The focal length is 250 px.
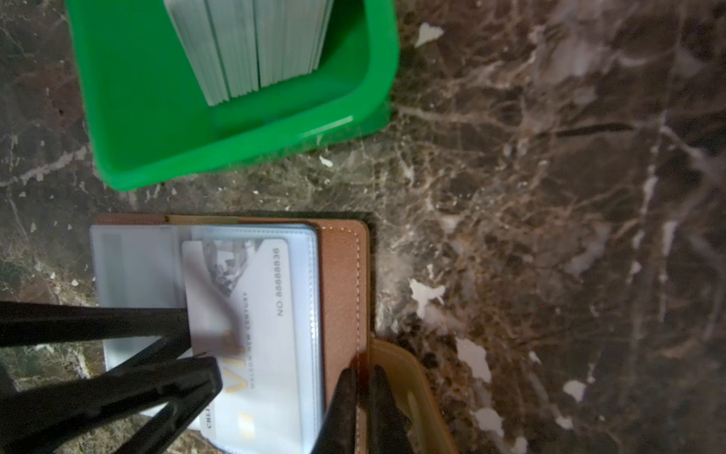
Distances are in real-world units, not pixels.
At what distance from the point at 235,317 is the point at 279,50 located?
0.094 m

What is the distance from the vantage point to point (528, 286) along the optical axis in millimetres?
78

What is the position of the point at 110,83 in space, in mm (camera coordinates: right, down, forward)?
(-79, -45, 80)

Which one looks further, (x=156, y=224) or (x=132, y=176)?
(x=156, y=224)

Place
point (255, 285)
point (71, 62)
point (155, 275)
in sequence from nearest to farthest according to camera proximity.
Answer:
point (255, 285)
point (155, 275)
point (71, 62)

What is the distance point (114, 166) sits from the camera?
3.05 inches

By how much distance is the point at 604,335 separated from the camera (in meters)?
0.073

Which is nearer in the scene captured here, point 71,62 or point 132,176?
point 132,176

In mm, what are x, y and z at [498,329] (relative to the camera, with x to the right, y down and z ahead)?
(45, 28, 82)

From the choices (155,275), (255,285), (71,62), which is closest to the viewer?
(255,285)

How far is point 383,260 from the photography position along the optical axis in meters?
0.093

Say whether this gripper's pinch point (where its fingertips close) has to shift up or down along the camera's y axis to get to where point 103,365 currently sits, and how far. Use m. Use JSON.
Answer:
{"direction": "down", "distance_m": 0.026}

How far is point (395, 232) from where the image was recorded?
0.090 m

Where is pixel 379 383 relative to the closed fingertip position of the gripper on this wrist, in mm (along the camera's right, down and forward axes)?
(7, -7, -13)

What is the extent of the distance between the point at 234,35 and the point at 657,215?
12.4cm

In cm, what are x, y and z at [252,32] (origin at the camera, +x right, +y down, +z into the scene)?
(-3.1, -5.4, 7.2)

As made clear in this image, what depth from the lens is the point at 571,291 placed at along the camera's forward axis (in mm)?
74

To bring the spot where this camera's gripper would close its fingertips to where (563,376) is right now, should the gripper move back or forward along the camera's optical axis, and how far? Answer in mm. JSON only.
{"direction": "back", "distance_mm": 17}

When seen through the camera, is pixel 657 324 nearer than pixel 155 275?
Yes

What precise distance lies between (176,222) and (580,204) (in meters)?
0.158

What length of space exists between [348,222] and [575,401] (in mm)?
87

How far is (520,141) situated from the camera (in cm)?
7.5

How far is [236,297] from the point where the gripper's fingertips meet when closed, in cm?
5.7

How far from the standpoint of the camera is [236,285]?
10.4 centimetres

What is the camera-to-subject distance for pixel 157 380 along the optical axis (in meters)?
0.078

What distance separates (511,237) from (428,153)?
1.42 inches

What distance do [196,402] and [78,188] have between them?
6.08 inches
